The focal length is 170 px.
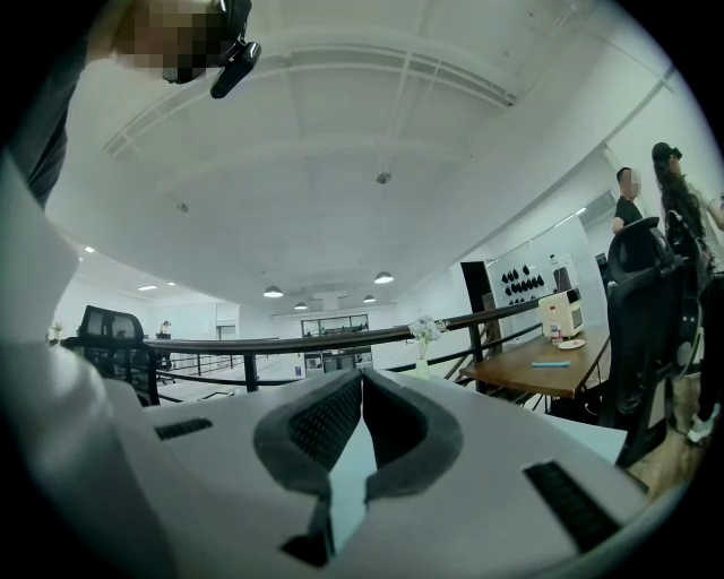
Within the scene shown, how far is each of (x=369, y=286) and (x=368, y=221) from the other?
3.231 m

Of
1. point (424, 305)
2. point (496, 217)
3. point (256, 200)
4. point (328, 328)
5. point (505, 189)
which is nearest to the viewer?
point (505, 189)

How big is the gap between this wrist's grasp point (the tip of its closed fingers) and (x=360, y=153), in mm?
2873

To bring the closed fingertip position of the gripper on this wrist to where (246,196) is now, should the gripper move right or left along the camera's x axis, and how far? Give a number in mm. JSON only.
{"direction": "left", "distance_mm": 1963}

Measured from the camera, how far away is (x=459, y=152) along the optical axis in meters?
2.135

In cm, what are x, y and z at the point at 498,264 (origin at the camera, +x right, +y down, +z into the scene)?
(338.1, -57.4, 359.2)

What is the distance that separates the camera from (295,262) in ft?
14.249

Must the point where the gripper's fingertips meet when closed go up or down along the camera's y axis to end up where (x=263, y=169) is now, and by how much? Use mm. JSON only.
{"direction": "up", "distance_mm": 1829}

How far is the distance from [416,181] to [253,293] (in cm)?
560.4

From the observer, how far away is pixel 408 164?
2375 millimetres

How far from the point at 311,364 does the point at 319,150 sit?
7.319m

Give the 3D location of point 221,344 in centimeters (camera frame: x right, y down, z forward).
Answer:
(-78.8, 32.0, 76.6)

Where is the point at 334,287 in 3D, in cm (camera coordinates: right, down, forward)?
(-100.8, 2.7, 601.0)

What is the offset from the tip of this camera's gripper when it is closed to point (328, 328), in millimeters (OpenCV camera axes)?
(-1268, 1504, 6129)

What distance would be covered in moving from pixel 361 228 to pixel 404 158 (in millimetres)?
1702

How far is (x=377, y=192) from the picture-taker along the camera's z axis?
112.44 inches

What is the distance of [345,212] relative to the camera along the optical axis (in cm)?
317.5

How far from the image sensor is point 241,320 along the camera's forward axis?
475.7cm

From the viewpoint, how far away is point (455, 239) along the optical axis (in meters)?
2.877

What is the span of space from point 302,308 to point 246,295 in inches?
80.42

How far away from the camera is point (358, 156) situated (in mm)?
2186

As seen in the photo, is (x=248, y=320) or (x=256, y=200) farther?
(x=248, y=320)

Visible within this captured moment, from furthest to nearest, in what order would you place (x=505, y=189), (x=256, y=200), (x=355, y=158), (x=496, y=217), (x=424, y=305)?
(x=424, y=305), (x=256, y=200), (x=355, y=158), (x=496, y=217), (x=505, y=189)

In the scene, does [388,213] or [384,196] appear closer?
[384,196]

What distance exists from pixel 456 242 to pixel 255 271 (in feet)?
16.143

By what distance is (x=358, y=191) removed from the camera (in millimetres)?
2783

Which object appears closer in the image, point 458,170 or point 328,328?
point 458,170
